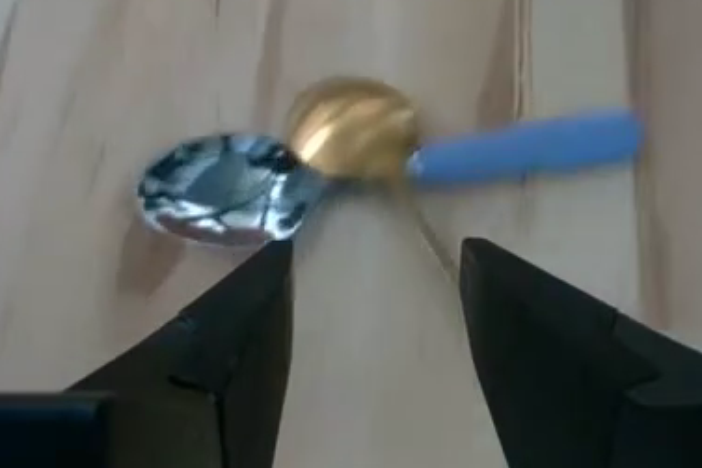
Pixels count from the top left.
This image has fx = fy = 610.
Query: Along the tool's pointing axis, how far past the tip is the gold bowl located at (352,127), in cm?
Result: 7.2cm
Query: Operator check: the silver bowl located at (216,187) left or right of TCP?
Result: Left
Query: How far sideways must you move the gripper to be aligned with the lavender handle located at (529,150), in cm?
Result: 5.2cm to the right
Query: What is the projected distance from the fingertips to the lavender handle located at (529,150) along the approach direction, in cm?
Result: 8.1cm
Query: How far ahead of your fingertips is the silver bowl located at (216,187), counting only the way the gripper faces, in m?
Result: 0.055m
